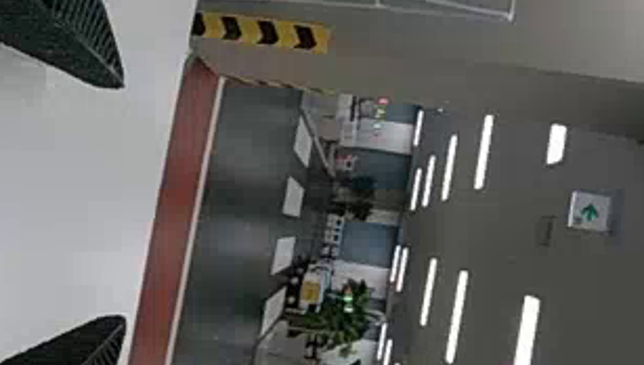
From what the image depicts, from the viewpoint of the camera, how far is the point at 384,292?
42.811 feet

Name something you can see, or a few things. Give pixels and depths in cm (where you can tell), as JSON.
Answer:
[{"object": "black-and-yellow striped band", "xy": [263, 32]}, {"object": "green arrow sign", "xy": [590, 210], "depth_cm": 293.2}, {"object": "red floor strip", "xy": [187, 160], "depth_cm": 284.0}]

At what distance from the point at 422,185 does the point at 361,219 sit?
252.2 centimetres

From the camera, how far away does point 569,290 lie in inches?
134.73

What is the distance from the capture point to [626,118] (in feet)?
8.240

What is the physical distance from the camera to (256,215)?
5.004m

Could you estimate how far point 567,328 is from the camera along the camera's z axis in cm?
334.2

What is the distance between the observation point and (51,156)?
395 millimetres

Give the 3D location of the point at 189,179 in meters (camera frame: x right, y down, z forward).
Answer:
(-0.865, -0.019, 2.943)

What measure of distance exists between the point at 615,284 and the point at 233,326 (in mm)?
3466

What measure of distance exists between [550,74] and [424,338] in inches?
267.19

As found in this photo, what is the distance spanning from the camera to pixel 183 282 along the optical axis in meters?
3.108

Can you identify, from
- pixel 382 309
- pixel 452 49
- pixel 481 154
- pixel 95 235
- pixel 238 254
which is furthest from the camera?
pixel 382 309

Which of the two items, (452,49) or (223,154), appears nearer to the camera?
(452,49)

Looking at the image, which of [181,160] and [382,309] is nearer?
[181,160]

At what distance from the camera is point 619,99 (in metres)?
2.288

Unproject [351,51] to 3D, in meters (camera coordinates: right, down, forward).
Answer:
(0.141, -0.644, 2.275)

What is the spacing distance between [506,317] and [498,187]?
5.658 ft
